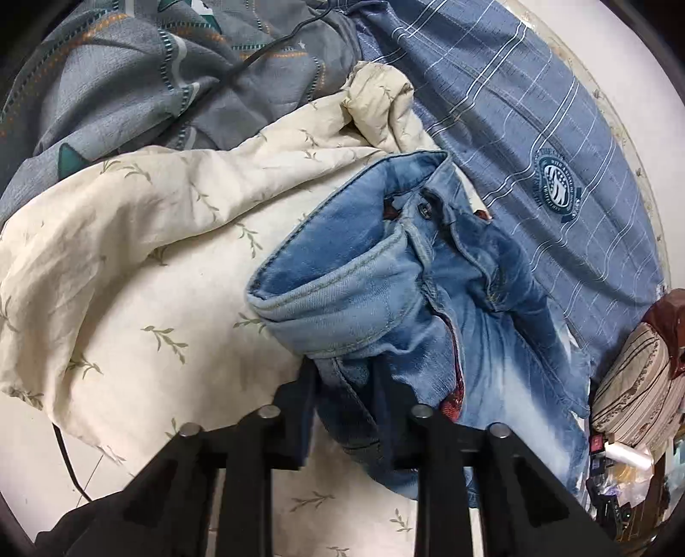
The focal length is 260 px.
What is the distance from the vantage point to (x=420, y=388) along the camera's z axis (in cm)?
11.7

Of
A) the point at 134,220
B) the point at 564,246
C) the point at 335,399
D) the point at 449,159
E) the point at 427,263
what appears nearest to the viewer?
the point at 134,220

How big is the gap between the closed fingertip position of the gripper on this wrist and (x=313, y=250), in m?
0.059

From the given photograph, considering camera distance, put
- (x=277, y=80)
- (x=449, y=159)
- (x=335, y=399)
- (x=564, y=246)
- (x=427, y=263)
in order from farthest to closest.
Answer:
(x=564, y=246)
(x=449, y=159)
(x=277, y=80)
(x=427, y=263)
(x=335, y=399)

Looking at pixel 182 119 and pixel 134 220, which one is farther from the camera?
pixel 182 119

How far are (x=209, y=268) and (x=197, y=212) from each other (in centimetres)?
3.0

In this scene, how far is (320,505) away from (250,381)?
7.7 centimetres

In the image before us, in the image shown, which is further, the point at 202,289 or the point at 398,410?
the point at 202,289

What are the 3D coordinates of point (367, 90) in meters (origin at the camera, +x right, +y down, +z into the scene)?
(0.029, -0.221, 0.223)

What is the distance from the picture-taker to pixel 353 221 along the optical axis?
0.497ft

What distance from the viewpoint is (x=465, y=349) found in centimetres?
18.7

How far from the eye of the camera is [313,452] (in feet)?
0.385

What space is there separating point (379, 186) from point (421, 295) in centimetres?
9.0

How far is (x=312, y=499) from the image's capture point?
10.5 centimetres

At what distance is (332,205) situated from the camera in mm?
147

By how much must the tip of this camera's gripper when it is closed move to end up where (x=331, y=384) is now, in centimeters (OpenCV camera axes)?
(-0.4, 0.5, -2.0)

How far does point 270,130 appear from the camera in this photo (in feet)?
0.620

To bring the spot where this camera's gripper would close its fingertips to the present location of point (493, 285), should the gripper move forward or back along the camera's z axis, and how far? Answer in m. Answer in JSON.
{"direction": "forward", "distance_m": 0.092}

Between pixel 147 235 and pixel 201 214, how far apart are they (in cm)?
3.1

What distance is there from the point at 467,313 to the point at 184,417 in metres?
0.218

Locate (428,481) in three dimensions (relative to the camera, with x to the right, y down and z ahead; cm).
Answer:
(2.1, 4.5, 4.9)

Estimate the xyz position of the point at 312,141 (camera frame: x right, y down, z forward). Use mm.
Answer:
(-26, -136, 207)

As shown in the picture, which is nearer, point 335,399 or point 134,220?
point 134,220

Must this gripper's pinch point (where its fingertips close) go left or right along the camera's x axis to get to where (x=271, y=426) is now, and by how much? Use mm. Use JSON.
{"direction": "left", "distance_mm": 21}

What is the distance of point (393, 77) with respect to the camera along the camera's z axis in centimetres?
22.8

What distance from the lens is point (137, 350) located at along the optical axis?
0.090m

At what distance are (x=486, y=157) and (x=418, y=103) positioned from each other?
0.472 feet
